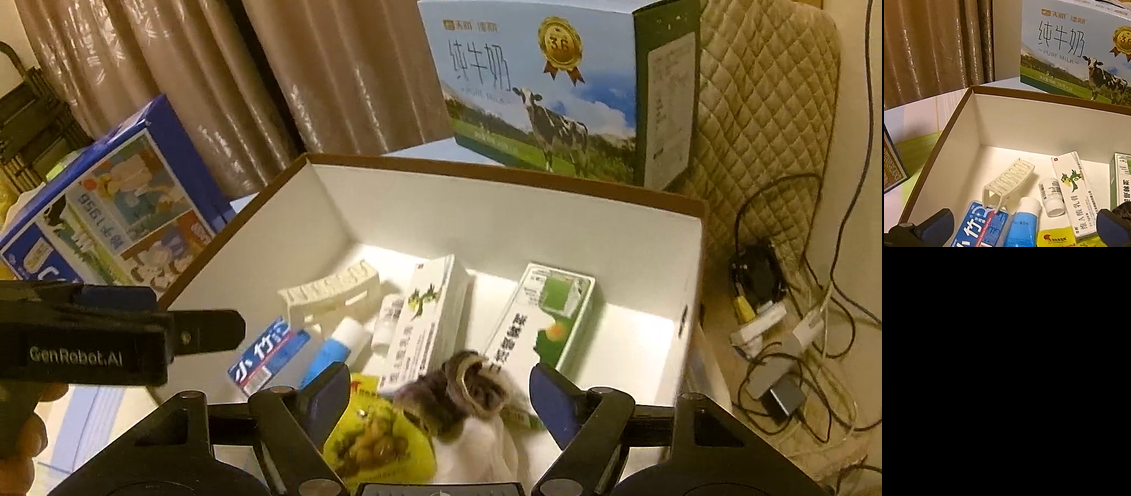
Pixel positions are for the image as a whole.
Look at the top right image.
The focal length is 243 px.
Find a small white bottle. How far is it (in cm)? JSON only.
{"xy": [1051, 195], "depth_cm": 31.2}
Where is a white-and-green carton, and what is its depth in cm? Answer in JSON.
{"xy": [1075, 191], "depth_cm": 30.9}
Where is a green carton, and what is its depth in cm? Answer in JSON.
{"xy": [1129, 179], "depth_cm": 32.4}
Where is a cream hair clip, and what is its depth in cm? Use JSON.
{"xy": [1009, 182], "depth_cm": 29.5}
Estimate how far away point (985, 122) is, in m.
0.359
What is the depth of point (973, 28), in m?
1.130
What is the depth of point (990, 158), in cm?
38.3
